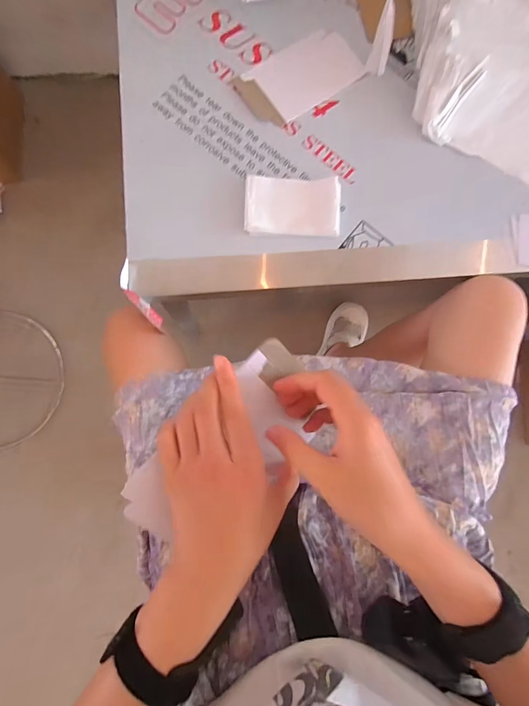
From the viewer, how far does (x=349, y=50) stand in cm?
54.0

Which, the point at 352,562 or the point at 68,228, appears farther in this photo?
the point at 68,228

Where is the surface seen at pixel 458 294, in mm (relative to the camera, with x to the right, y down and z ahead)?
(284, -86, 513)

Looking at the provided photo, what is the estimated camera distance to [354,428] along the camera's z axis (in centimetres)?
23.3

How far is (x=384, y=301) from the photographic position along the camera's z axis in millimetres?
921

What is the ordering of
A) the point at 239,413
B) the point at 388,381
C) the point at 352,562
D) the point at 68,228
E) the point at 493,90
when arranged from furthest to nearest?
the point at 68,228
the point at 493,90
the point at 388,381
the point at 352,562
the point at 239,413

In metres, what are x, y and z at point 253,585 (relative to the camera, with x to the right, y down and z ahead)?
(-0.010, 0.211, 0.319)

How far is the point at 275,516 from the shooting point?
10.70 inches

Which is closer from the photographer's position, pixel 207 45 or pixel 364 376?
pixel 364 376

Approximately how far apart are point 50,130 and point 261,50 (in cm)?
77.7

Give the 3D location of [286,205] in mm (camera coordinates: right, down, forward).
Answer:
(32, -208, 494)

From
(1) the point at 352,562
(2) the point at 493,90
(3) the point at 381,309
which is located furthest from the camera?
(3) the point at 381,309

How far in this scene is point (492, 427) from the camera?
0.398 metres

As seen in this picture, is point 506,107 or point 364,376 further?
point 506,107

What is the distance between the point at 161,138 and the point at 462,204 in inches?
17.93

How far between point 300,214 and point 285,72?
236 mm

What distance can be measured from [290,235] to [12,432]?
3.147 feet

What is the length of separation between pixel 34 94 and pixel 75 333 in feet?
2.196

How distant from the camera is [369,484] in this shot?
225mm

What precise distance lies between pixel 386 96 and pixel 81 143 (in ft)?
3.088

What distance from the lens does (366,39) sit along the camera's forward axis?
53.8 centimetres

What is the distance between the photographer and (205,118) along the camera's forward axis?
517 mm

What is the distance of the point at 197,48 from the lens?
53.1 cm
